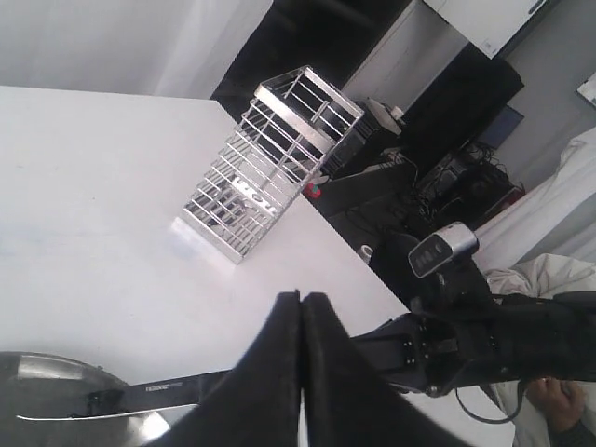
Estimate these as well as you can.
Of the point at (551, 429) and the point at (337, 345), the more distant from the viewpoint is the point at (551, 429).
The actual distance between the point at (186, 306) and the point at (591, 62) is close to 10.4 feet.
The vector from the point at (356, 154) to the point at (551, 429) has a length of 5.7 feet.
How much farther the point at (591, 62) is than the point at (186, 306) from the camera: 7.7 feet.
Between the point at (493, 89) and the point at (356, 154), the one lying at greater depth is the point at (493, 89).
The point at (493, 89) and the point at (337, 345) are 10.5 feet apart.
